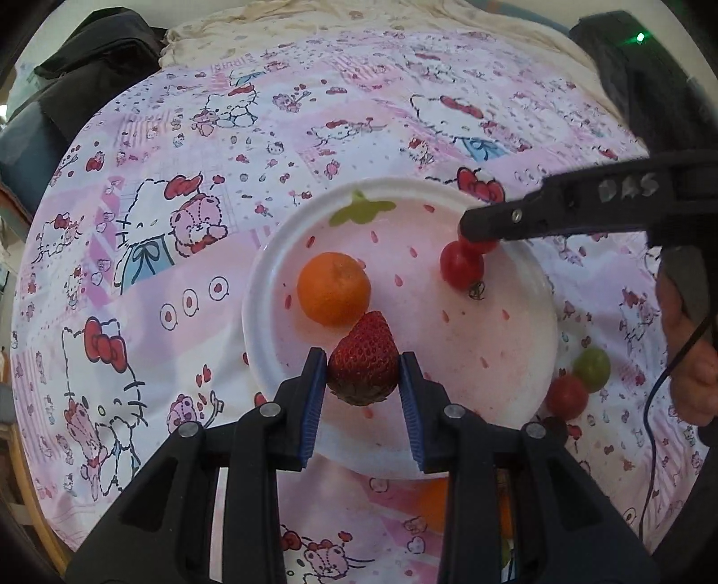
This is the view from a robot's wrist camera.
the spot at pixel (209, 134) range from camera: 9.5 inches
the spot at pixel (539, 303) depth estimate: 6.4 inches
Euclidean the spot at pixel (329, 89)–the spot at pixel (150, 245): 11.5 inches
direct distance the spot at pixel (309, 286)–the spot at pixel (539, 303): 6.0 inches
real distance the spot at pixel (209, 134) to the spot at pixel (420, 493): 14.7 inches
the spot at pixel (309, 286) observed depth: 5.9 inches
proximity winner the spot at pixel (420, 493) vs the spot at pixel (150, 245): The spot at pixel (420, 493)
